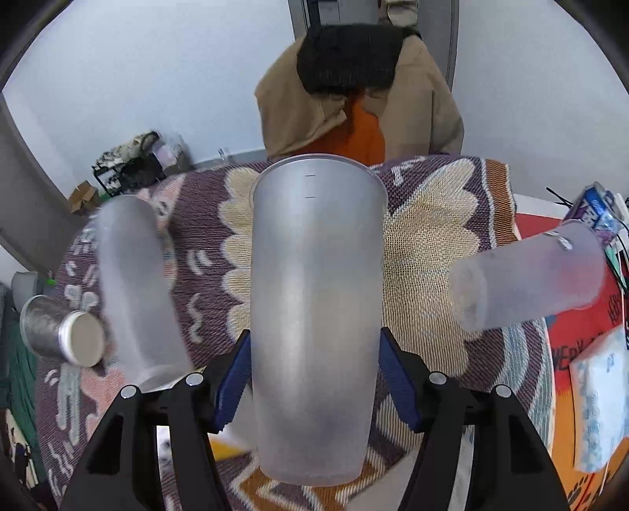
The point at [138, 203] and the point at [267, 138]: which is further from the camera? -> The point at [267, 138], it's more distant.
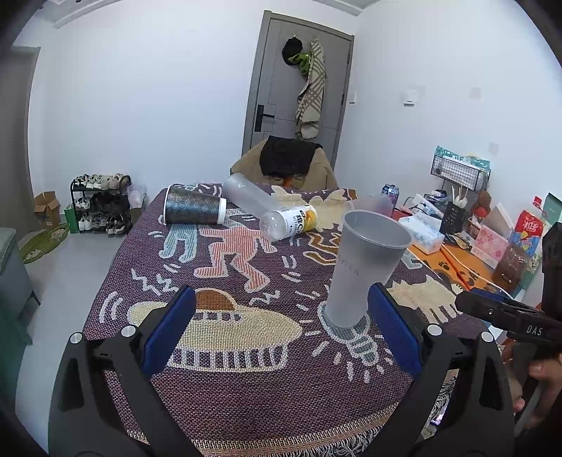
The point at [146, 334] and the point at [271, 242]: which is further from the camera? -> The point at [271, 242], it's more distant.
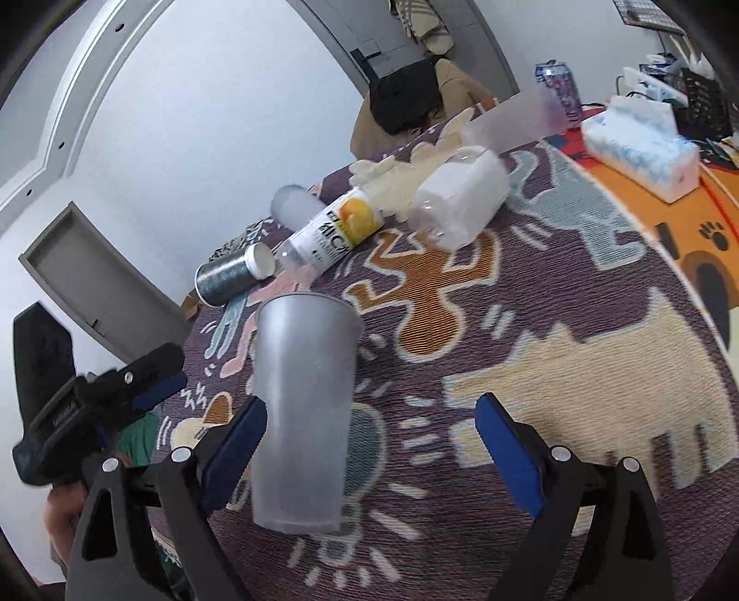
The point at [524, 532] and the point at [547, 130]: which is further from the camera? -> The point at [547, 130], it's more distant.
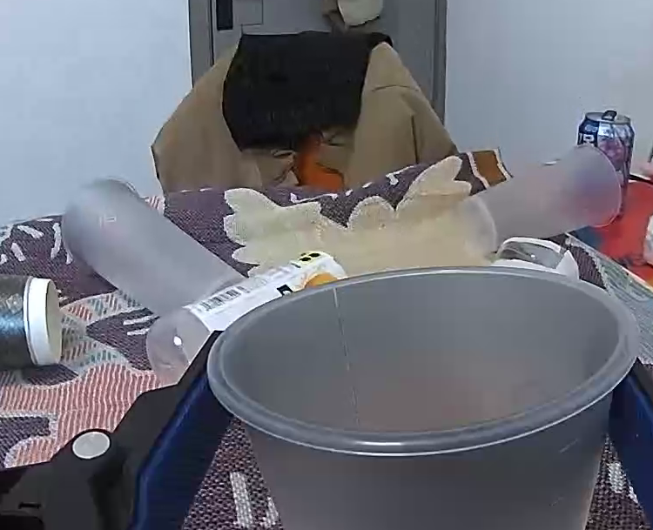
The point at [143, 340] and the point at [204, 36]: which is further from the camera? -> The point at [204, 36], it's more distant.
